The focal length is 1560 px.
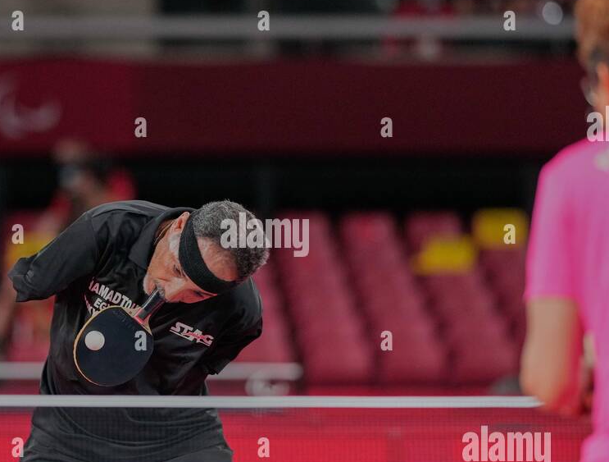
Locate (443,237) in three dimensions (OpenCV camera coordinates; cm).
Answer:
(91, 4, 1019)

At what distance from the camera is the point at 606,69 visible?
236 centimetres

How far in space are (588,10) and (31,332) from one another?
6206 millimetres

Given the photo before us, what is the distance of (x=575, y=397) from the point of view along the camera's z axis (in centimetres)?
225

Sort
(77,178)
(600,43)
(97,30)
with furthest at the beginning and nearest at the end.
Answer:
(97,30) > (77,178) > (600,43)

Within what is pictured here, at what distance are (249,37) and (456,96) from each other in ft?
4.65

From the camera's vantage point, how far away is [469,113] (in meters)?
10.1

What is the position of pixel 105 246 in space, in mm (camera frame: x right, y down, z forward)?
(-506, 39, 3954)

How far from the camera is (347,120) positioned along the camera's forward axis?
1009 centimetres

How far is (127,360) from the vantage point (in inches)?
158

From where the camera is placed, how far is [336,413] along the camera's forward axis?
5.12 metres

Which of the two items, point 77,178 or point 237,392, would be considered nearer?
point 77,178

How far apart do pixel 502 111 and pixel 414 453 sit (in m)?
5.34

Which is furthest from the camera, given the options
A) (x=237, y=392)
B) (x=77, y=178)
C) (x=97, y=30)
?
(x=97, y=30)

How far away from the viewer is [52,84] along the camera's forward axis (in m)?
9.86

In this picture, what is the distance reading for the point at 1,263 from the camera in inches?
394

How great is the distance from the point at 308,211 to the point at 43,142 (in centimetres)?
204

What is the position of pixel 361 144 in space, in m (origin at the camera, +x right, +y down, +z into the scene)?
(0.36, -0.55, 10.10)

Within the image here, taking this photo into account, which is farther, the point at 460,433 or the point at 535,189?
the point at 535,189

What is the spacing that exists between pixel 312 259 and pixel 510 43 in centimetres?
226

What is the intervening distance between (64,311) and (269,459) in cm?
139

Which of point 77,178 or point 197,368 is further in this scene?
point 77,178

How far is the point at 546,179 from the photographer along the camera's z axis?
2.26 meters
